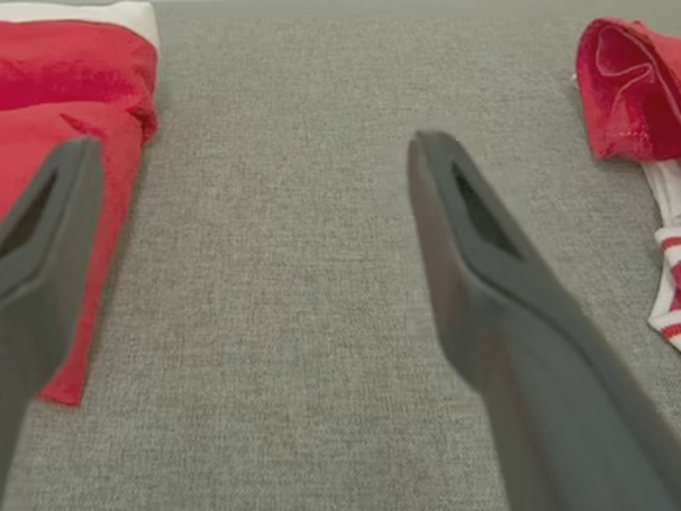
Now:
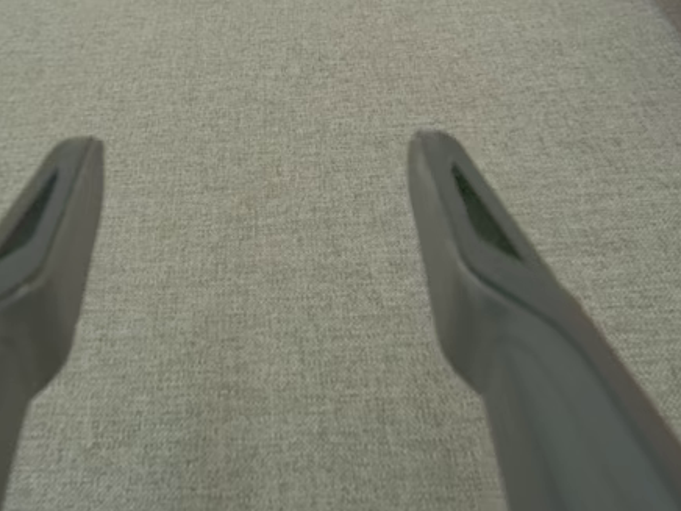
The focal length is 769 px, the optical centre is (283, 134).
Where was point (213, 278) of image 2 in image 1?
[133, 407]
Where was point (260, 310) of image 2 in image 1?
[176, 445]
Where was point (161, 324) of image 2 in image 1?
[77, 452]
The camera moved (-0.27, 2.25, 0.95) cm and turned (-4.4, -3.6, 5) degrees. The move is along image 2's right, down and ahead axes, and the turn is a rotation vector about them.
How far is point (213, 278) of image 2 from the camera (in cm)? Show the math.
Match in image 1: (133, 407)
Lens distortion: small
Corrected for the turn = (133, 407) rotated by (4.4, 3.6, -5) degrees = (206, 349)
Shift in y = 349 - 278 = 71 px
Pixels from centre = 349 - 134 = 215 px
Depth = (focal length * move down - pixels from centre * move ahead) / shift = (769 * 2.25 - 215 * 0.95) / 71 = (1730.25 - 204.25) / 71 = 1526 / 71 = 21.5 cm
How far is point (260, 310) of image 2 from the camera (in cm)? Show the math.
Match in image 1: (176, 445)
Lens distortion: small
Corrected for the turn = (176, 445) rotated by (4.4, 3.6, -5) degrees = (251, 382)
Shift in y = 382 - 310 = 72 px
Pixels from centre = 382 - 134 = 248 px
Depth = (focal length * move down - pixels from centre * move ahead) / shift = (769 * 2.25 - 248 * 0.95) / 72 = (1730.25 - 235.6) / 72 = 1494.65 / 72 = 20.8 cm
